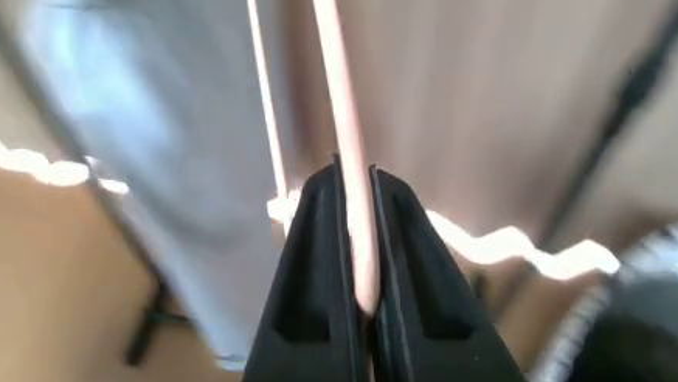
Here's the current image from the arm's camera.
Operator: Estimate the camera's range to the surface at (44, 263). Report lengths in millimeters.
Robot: About 1132 mm.
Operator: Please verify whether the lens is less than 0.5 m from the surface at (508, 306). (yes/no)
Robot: No
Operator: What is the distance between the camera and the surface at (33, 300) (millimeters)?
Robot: Roughly 1092 mm from the viewpoint.
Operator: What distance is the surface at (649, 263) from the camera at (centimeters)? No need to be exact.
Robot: Approximately 86 cm.
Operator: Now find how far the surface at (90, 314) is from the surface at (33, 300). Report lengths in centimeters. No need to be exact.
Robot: roughly 14 cm
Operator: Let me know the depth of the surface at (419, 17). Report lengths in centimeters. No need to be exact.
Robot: The surface at (419, 17) sits about 70 cm away.
